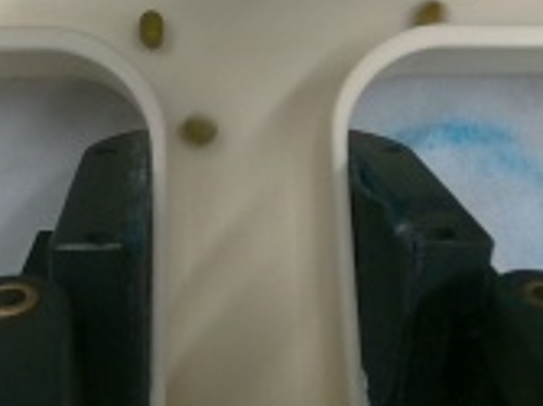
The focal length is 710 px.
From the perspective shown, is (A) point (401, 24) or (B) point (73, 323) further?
(A) point (401, 24)

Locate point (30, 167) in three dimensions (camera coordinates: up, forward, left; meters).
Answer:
(0.006, 0.109, 0.038)

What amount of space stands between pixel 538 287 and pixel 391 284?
0.013 meters

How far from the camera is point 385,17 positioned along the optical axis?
0.355ft

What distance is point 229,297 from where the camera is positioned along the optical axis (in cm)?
9.8

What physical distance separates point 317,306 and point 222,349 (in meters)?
0.014

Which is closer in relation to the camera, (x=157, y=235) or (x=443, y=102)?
(x=157, y=235)

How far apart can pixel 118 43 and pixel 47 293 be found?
0.052m

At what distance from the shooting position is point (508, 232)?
0.375 ft

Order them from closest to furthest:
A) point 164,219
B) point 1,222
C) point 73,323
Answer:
point 73,323, point 164,219, point 1,222

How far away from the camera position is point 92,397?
69mm

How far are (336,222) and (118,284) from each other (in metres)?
0.033

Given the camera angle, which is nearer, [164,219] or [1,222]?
[164,219]

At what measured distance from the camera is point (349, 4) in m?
0.108

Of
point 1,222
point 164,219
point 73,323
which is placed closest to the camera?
point 73,323

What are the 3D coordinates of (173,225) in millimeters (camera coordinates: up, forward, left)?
(-3, 99, 14)

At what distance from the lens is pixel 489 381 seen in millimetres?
66

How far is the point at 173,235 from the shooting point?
0.325 ft

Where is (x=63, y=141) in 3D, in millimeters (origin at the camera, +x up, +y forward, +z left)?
(10, 110, 33)

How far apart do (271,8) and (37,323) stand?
65mm

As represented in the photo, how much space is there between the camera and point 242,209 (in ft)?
0.330

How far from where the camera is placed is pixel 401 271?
2.73 inches
